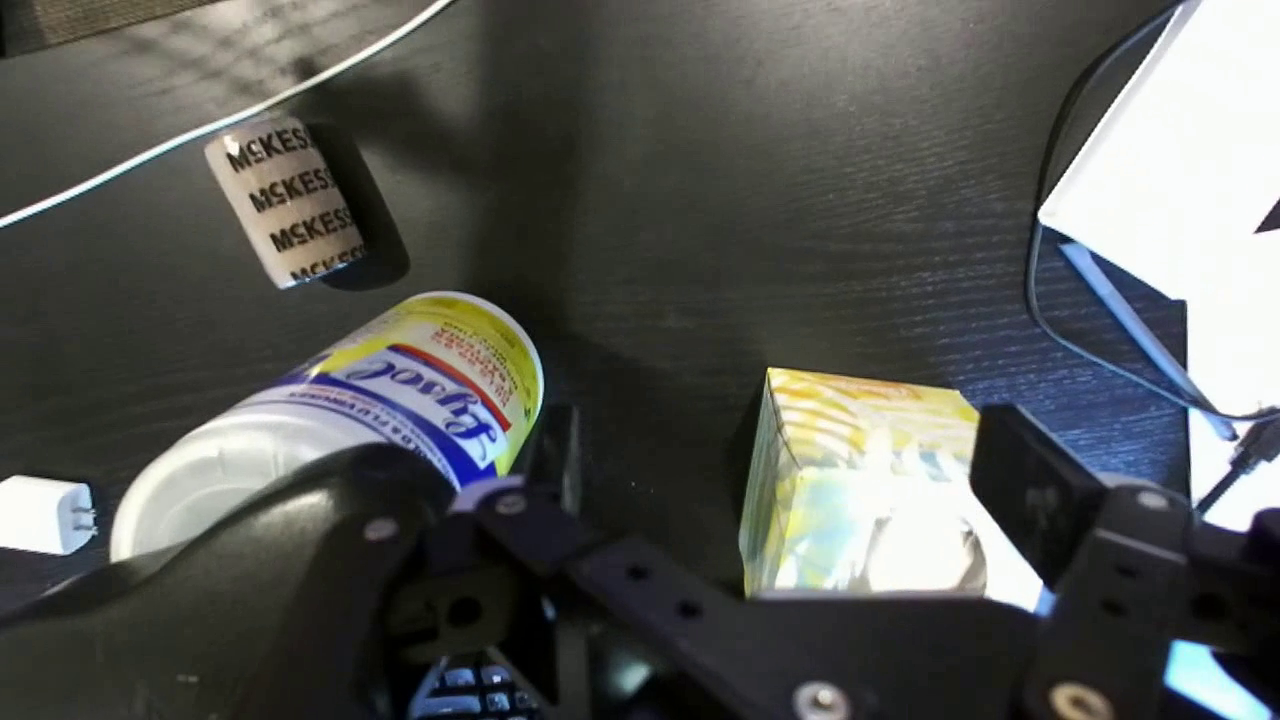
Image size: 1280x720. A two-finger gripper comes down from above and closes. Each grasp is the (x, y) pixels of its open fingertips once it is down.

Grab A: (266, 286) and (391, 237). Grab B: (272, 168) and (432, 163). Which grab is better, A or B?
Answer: A

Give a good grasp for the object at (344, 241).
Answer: [[221, 208], [375, 192]]

